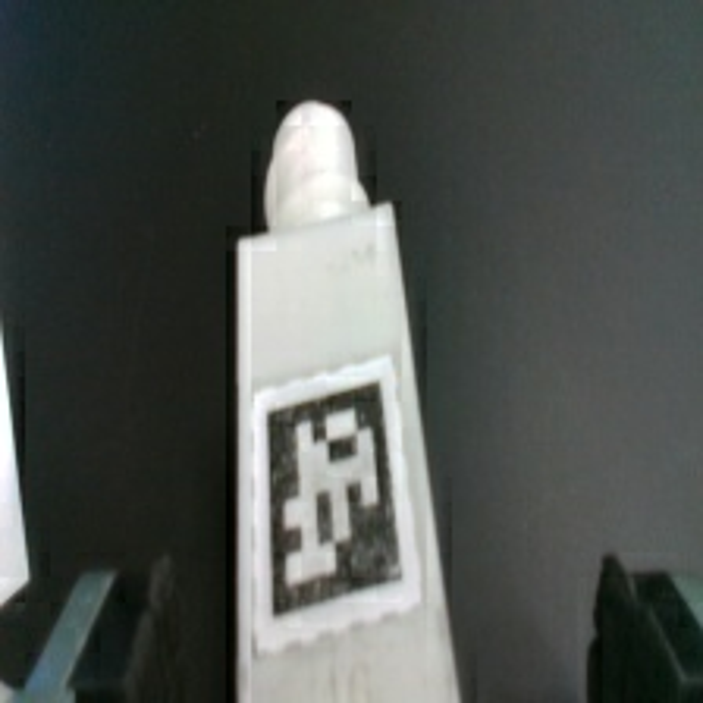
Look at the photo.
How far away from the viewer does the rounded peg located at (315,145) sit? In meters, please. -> 0.11
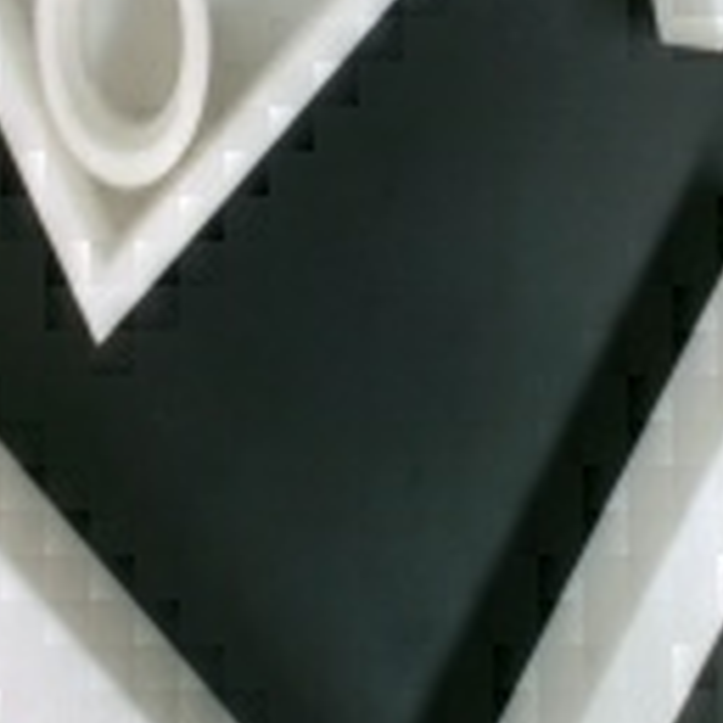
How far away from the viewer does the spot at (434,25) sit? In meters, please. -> 0.22
